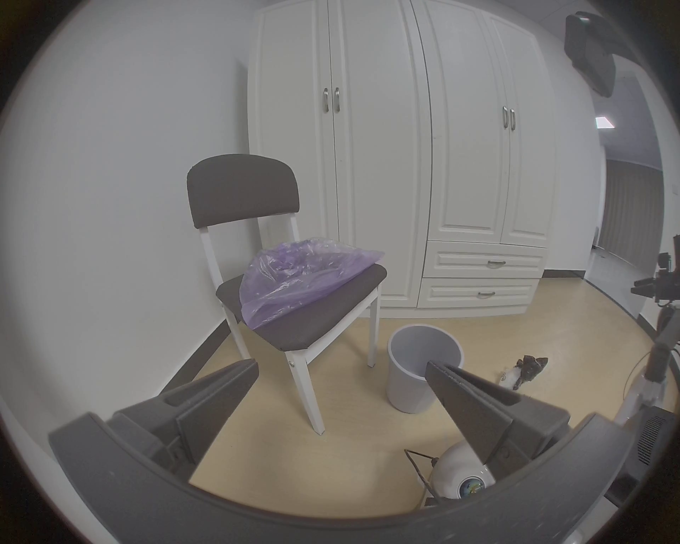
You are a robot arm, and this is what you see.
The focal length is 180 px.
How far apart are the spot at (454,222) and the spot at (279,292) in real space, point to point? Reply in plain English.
Just about 78.2 centimeters.
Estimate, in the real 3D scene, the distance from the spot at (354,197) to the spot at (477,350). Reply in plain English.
Roughly 90.1 centimeters in a straight line.
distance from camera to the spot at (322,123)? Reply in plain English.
62.3 centimeters or so.
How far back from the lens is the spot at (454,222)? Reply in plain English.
72.2 centimeters or so.
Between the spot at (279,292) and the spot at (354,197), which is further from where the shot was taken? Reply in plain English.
The spot at (354,197) is deeper.
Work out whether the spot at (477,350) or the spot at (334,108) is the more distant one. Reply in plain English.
My answer is the spot at (477,350).
